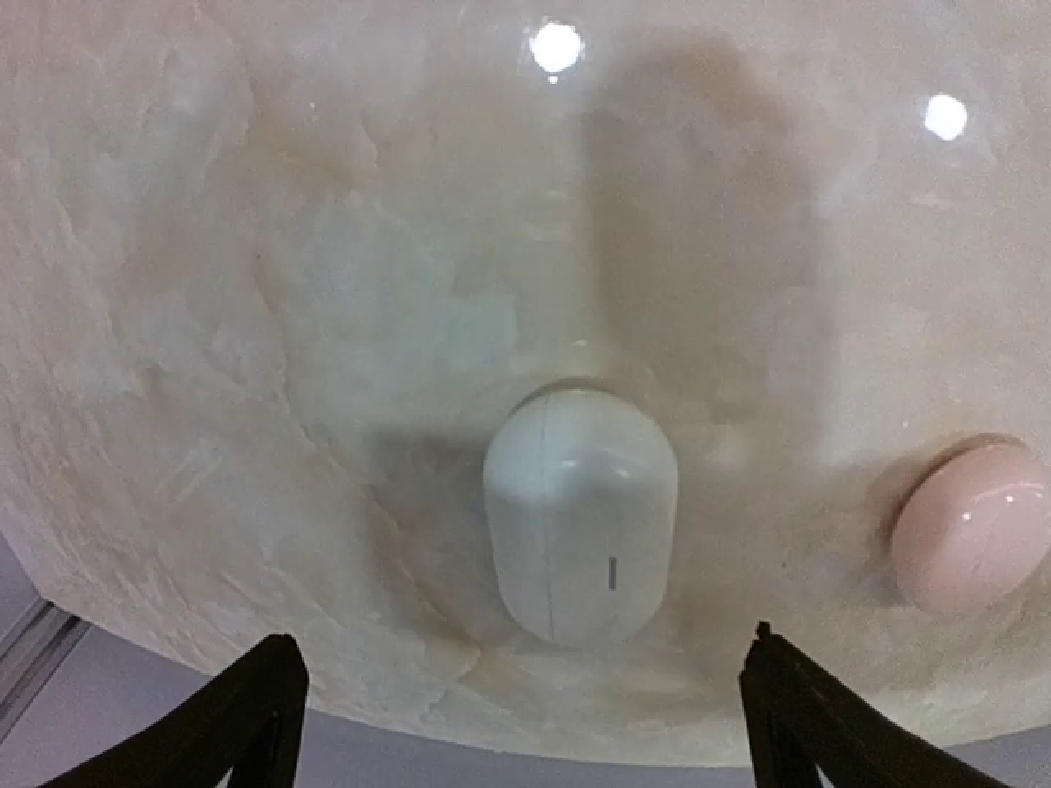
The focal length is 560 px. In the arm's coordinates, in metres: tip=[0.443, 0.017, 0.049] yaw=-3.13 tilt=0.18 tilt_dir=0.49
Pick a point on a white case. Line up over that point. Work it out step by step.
White case: pixel (578, 514)
Spot straight below the gripper: (543, 565)
Gap right in the image ≈ 0.006 m
Gap up in the image ≈ 0.016 m
Image right, in the arm's axes = (cos(yaw), sin(yaw)) = (cos(-3.13), sin(-3.13)) = (-1.000, -0.012)
Image up, in the arm's axes = (-sin(yaw), cos(yaw)) = (0.012, -1.000)
Move = gap right × image right + gap up × image up = 0.006 × (-1.000, -0.012) + 0.016 × (0.012, -1.000) = (-0.006, -0.016) m
Goal = tip + move = (0.443, 0.017) + (-0.006, -0.016) = (0.437, 0.001) m
Length of the move = √((-0.006)² + (-0.016)²) = 0.017 m
Already lined up (within 0.02 m)? 0.017 < 0.02, so yes
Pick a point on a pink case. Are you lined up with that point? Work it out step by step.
Pink case: pixel (969, 526)
Spot straight below the gripper: (543, 565)
Gap right in the image ≈ 0.101 m
Gap up in the image ≈ 0.015 m
Image right, in the arm's axes = (cos(yaw), sin(yaw)) = (cos(-3.13), sin(-3.13)) = (-1.000, -0.012)
Image up, in the arm's axes = (-sin(yaw), cos(yaw)) = (0.012, -1.000)
Move = gap right × image right + gap up × image up = 0.101 × (-1.000, -0.012) + 0.015 × (0.012, -1.000) = (-0.101, -0.016) m
Goal = tip + move = (0.443, 0.017) + (-0.101, -0.016) = (0.342, 0.001) m
Length of the move = √((-0.101)² + (-0.016)²) = 0.102 m
Lined up (within 0.02 m)? 0.102 ≥ 0.02, so no
